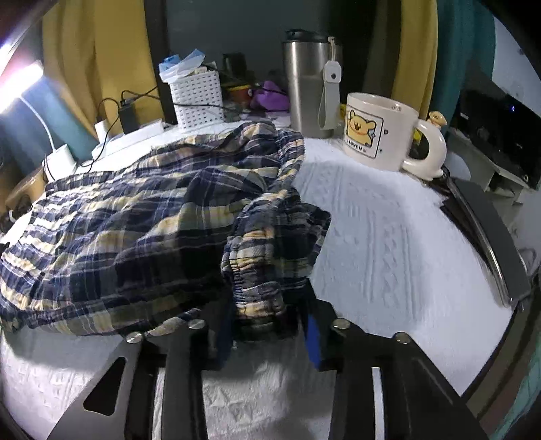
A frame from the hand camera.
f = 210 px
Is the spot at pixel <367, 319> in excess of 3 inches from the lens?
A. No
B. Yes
B.
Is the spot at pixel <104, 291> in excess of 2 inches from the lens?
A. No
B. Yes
B.
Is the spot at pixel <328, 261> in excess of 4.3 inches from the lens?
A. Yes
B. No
A.
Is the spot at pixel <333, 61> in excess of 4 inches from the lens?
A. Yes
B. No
A.
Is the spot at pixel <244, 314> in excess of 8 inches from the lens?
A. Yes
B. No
B.
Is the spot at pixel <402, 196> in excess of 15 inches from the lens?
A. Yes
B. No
B.
